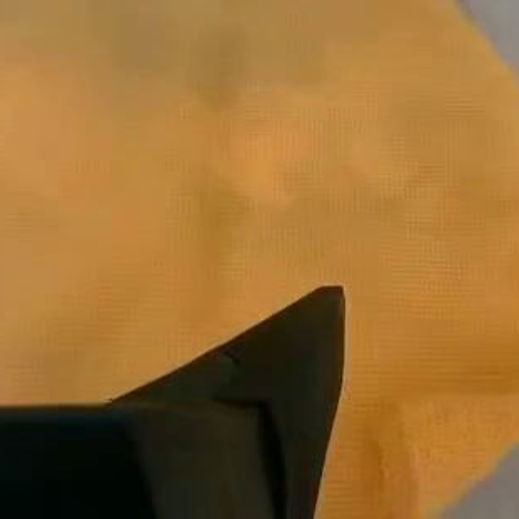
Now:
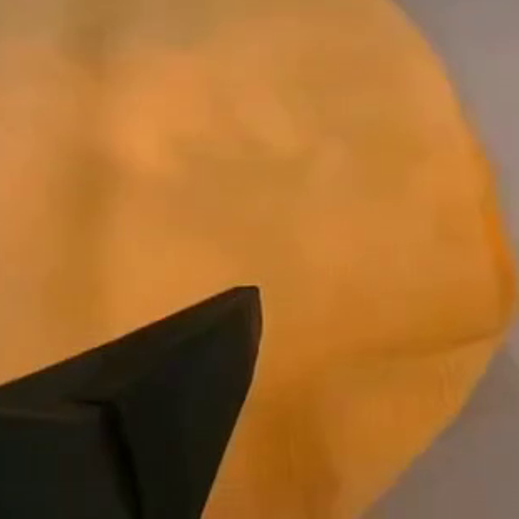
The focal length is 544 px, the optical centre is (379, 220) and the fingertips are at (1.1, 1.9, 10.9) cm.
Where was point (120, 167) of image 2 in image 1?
[239, 192]
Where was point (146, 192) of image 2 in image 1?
[261, 217]
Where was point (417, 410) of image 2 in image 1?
[482, 439]
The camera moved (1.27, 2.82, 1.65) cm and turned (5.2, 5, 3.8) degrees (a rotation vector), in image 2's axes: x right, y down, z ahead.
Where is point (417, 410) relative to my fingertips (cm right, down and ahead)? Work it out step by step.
Same point in image 1: (482, 439)
Lens distortion: small
Without the rotation = (482, 439) rotated by (-5.2, -5, -3.8) degrees = (453, 489)
Shift in y = 489 - 410 = 79 px
Pixels from centre = 489 - 220 = 269 px
Depth = (focal length · move down - pixels from centre · move ahead) / shift = (544 · 2.82 - 269 · 1.65) / 79 = (1534.08 - 443.85) / 79 = 1090.23 / 79 = 13.8 cm
Right of the camera = (x - centre x) · depth / focal length = (417 - 379) · 13.8 / 544 = 1.0 cm
Down from the camera = (y - centre y) · depth / focal length = (410 - 220) · 13.8 / 544 = 4.8 cm
From the fingertips = (right, down, depth) - fingertips = (1.0, 4.8, 13.8) - (1.1, 1.9, 10.9) = (-0.1, 2.9, 2.9) cm
Would closing now pinch that exact spot? no
